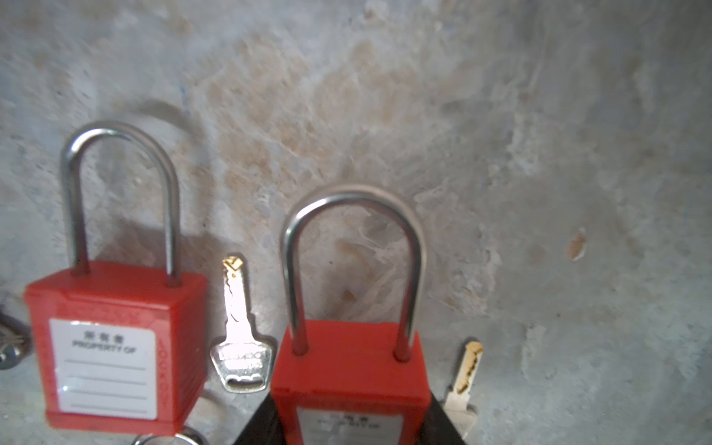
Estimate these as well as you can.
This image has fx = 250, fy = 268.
hmm, the key seen at <243, 356>... left of my hand or right?
=> The answer is left.
Which way, and how far, should the hand shift sideways to be centered on the shackle seen at <105, 128>?
=> Best guess: 6.5 centimeters left.
How far left or right of the fingertips is the big red padlock seen at <117, 317>?
=> Estimate: 6.2 centimeters left.
how much further forward from fingertips to the shackle seen at <105, 128>
=> Around 1.4 centimeters forward.
